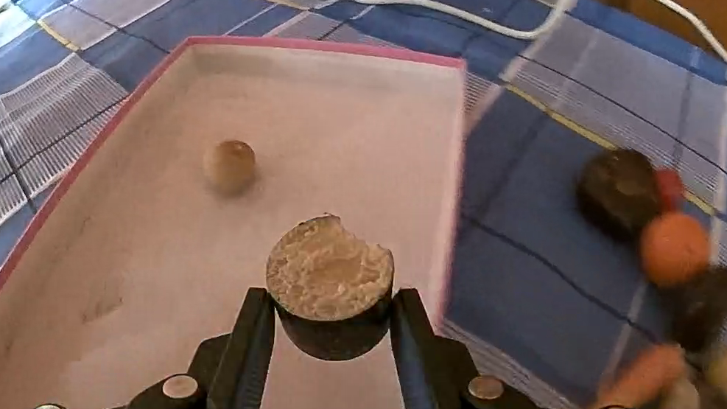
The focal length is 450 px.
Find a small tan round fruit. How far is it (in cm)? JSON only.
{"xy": [231, 167], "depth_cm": 22.2}
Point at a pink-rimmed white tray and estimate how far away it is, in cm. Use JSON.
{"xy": [312, 79], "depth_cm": 29.0}
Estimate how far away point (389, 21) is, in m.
0.350
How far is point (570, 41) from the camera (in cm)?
32.9
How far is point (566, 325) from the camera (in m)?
0.178
